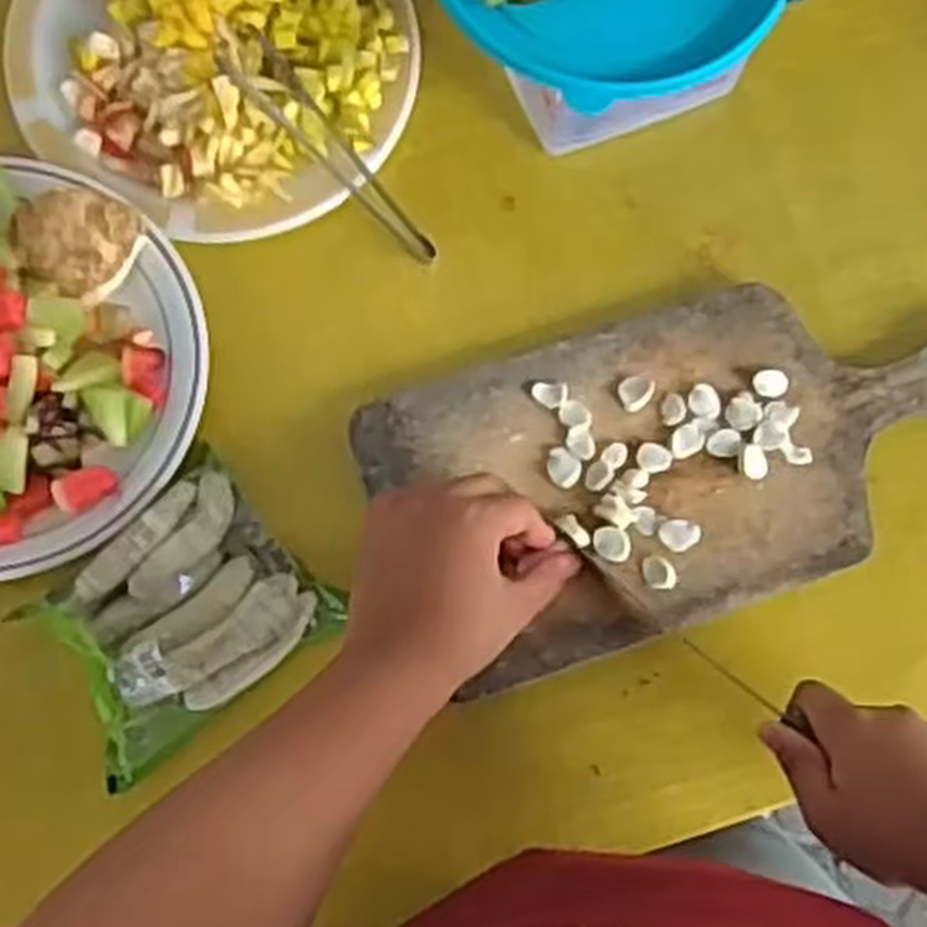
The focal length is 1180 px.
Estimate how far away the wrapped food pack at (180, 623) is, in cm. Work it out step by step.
Opposite edges: (109, 795), (337, 594)
Real size ≈ 15.2 cm
Size in the image = √((337 - 109)² + (795 - 594)²) = 304 px
Depth = focal length · real size / size in the image = 1180 · 15.2 / 304 = 59.0 cm
